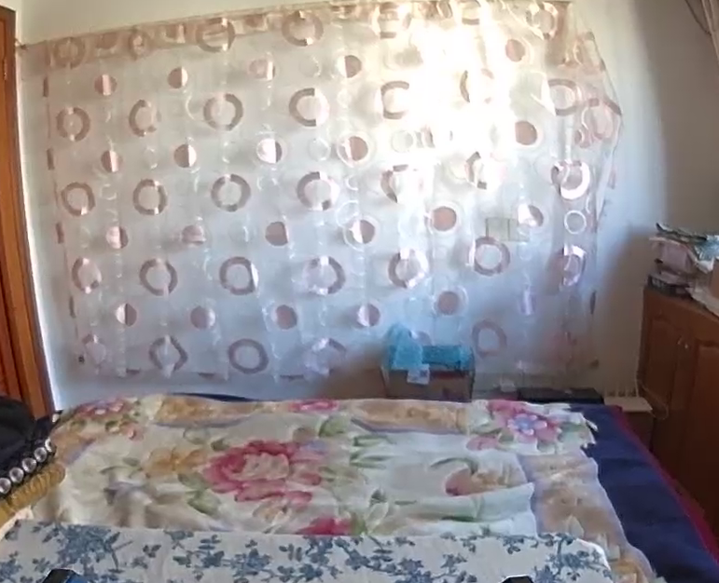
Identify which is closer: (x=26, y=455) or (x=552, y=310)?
(x=26, y=455)

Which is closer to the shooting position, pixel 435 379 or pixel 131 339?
pixel 435 379

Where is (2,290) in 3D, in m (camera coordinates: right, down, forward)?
(-0.873, -0.044, 1.229)

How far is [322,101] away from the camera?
202.1 cm

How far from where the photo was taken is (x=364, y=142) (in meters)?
2.04

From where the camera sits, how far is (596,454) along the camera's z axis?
3.828ft

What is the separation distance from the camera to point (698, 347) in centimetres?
166.5

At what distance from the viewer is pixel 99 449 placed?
3.887ft

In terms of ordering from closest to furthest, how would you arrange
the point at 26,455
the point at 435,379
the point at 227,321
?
1. the point at 26,455
2. the point at 435,379
3. the point at 227,321

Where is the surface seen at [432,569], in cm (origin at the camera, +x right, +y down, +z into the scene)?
(6.1, 21.2, 40.5)

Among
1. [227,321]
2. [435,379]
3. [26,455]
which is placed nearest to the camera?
[26,455]

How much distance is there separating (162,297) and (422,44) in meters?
1.38

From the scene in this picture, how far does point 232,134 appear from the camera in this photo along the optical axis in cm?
204.5

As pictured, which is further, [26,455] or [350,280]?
[350,280]

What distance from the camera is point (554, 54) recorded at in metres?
1.94

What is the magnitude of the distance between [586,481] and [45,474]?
97.0 cm

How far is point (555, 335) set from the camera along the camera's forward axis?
2.10m

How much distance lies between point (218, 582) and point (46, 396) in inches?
85.35

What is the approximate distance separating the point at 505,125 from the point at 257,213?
3.155 ft

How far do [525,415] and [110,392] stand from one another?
5.543ft

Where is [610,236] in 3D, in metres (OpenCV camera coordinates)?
(0.952, -0.249, 2.046)

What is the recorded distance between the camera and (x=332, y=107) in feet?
6.64

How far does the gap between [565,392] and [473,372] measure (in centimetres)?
39.3
